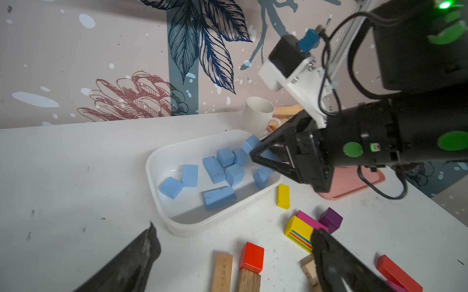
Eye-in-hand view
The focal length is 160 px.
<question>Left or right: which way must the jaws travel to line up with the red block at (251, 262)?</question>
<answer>Right for the red block at (251, 262).</answer>
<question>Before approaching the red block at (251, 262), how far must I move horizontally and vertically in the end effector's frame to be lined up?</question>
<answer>Move 0.027 m to the right and 0.165 m down.</answer>
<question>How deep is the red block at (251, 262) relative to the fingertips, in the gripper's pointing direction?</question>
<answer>0.077 m in the pointing direction.</answer>
